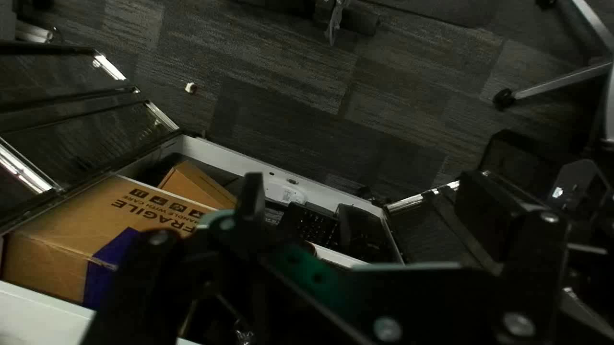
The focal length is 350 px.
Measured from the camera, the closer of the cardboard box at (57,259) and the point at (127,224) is the cardboard box at (57,259).
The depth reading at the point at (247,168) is 1.7 m.
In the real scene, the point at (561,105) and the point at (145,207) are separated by 2.1 m, point to point.
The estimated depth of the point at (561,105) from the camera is 1.9 m.
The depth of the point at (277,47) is 1.8 m.
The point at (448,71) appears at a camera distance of 1.9 m.
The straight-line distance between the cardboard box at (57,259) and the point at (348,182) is 1.5 m.
